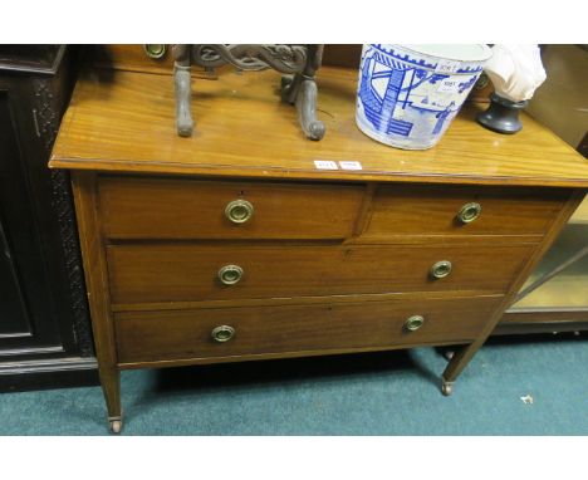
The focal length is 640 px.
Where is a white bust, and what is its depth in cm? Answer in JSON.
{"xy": [515, 70], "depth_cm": 157.3}
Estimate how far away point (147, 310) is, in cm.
156.5
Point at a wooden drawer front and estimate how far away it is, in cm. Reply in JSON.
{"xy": [303, 270], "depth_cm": 157.0}
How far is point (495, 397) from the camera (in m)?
2.174
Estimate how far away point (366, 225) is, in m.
1.501
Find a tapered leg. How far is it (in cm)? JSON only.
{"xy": [112, 396], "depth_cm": 177.1}
